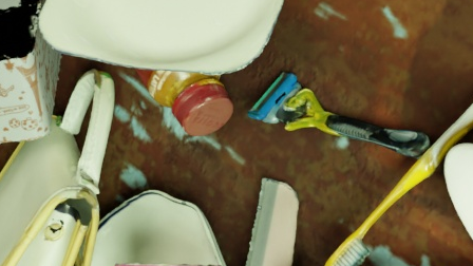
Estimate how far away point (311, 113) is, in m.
0.628
